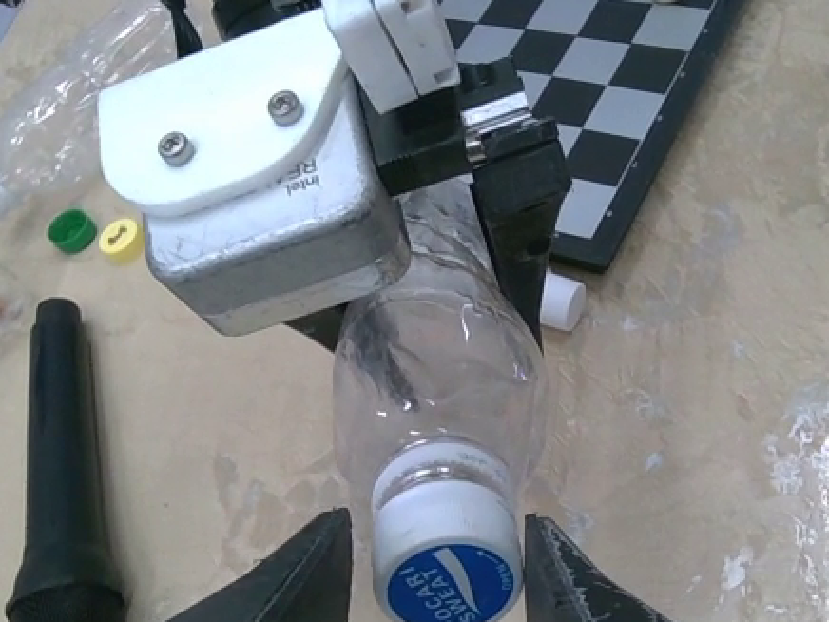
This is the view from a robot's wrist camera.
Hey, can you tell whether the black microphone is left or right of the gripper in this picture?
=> left
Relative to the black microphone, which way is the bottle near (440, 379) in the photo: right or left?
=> right
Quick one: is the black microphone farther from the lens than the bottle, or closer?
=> farther
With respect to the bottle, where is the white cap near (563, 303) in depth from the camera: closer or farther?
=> farther
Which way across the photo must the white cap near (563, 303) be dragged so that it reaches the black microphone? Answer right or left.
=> left
